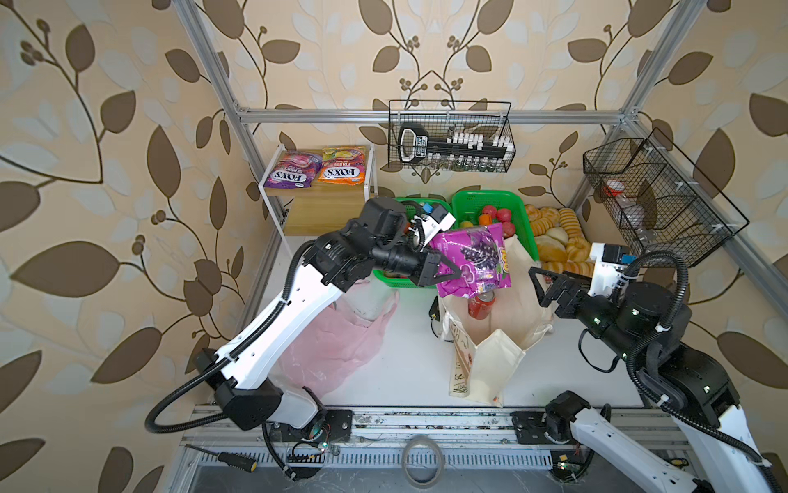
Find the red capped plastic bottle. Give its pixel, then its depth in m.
(615, 187), 0.817 m
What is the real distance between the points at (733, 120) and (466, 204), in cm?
69.9
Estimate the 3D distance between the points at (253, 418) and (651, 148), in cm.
107.0
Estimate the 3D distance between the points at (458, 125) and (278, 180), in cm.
56.1
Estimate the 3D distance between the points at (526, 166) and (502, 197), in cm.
14.1
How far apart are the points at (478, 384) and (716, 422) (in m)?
0.491
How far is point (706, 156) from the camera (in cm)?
69.7
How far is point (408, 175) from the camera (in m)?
1.127
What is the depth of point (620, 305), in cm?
42.1
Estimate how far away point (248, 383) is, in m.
0.388
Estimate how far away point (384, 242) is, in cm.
49.7
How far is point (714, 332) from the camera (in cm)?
67.7
